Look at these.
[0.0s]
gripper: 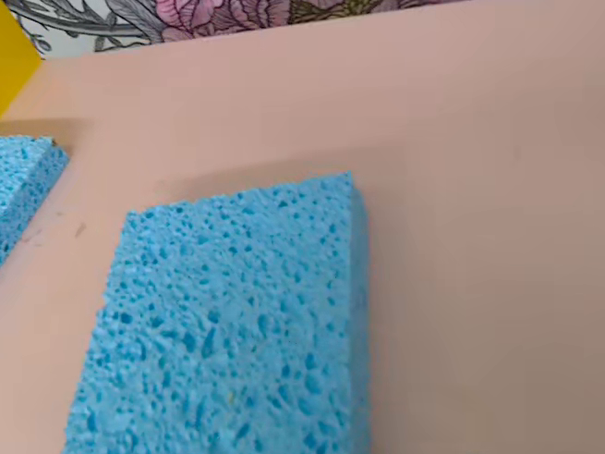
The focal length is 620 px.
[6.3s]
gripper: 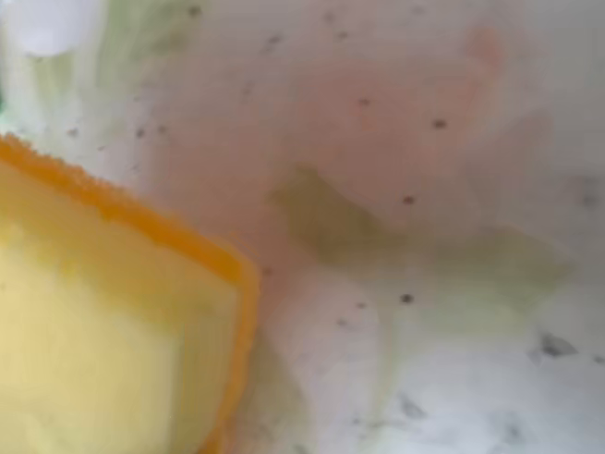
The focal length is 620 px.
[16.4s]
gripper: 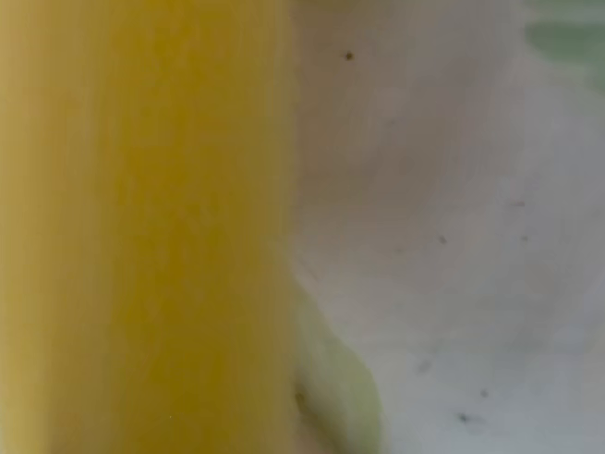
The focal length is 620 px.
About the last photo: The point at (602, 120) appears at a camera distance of 101 mm.
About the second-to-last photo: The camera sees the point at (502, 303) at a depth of 120 mm.
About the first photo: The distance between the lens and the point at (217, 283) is 172 mm.
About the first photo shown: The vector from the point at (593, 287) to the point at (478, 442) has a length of 43 mm.
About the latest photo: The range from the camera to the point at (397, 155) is 113 mm.
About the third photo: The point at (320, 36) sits 110 mm from the camera.
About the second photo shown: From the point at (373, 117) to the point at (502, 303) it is 37 mm.
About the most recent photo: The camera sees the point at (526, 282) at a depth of 113 mm.
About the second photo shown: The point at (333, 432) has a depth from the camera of 144 mm.
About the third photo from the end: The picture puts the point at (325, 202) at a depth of 179 mm.
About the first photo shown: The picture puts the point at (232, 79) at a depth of 257 mm.
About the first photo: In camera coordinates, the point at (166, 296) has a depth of 174 mm.
